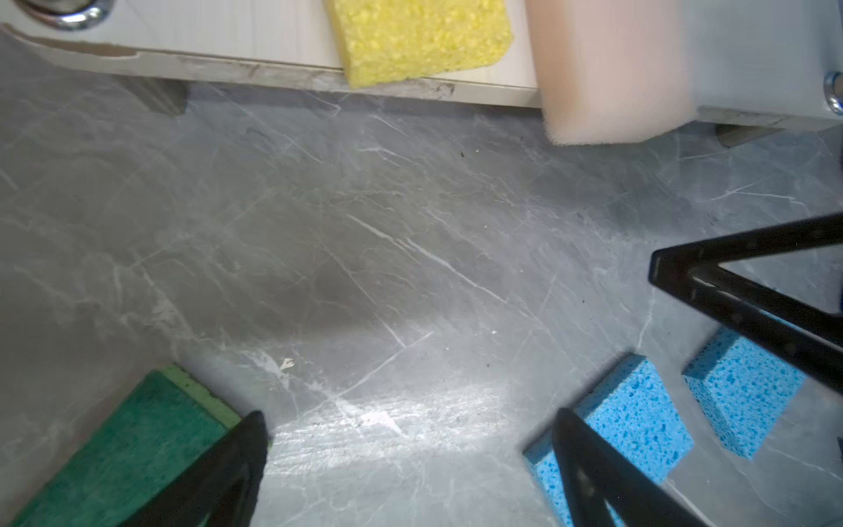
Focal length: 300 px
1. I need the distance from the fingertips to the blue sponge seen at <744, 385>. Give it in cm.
31.1 cm
